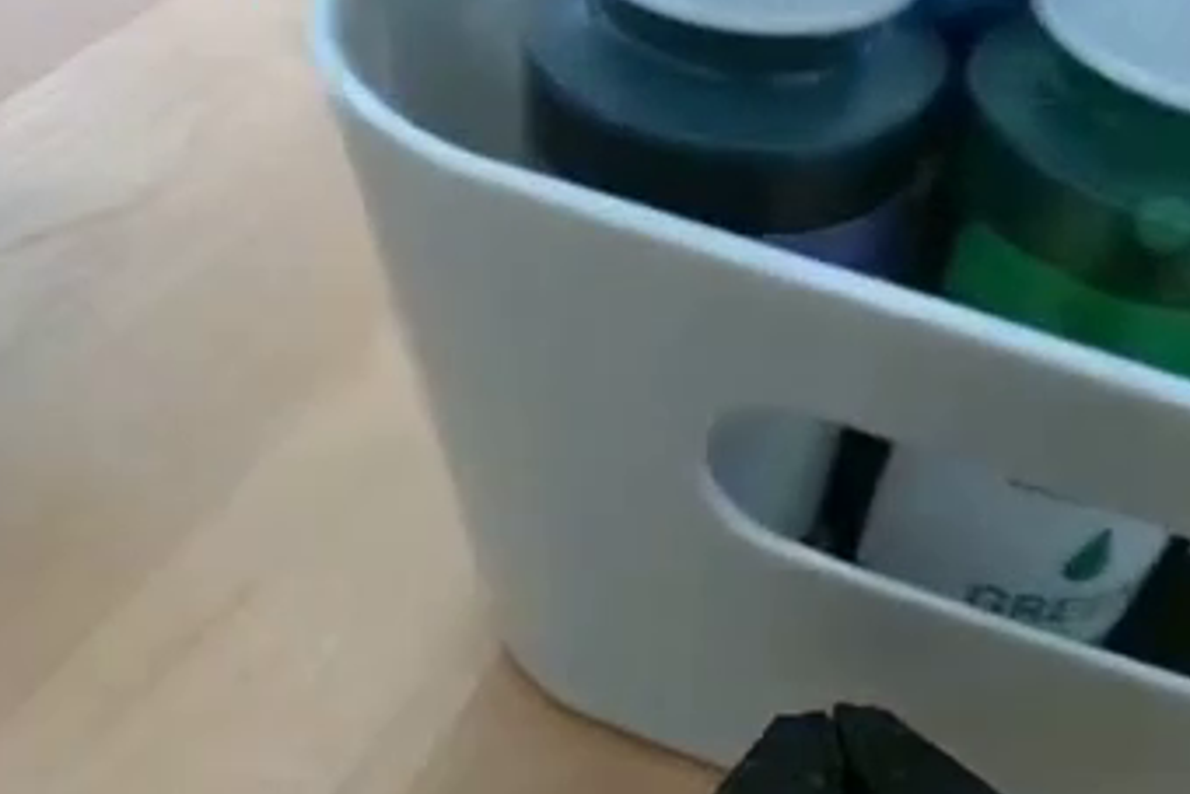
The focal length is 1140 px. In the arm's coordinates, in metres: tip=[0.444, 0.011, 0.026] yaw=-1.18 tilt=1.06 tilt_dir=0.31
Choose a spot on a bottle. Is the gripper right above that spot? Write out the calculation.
Bottle: pixel (1170, 166)
Where the gripper would land: (820, 740)
Offset right in the picture ~ 0.015 m
Offset up in the picture ~ 0.015 m
Picture right, in the arm's axes = (cos(yaw), sin(yaw)) = (cos(-1.18), sin(-1.18)) = (0.381, -0.925)
Picture up, in the arm's axes = (-sin(yaw), cos(yaw)) = (0.925, 0.381)
Move = offset right * picture right + offset up * picture up = 0.015 * (0.381, -0.925) + 0.015 * (0.925, 0.381) = (0.020, -0.008) m
New position = tip + move = (0.444, 0.011) + (0.020, -0.008) = (0.464, 0.003) m
Distance to move = sqrt(0.020**2 + (-0.008)**2) = 0.022 m
Lined up (within 0.02 m)? 0.022 >= 0.02, so no
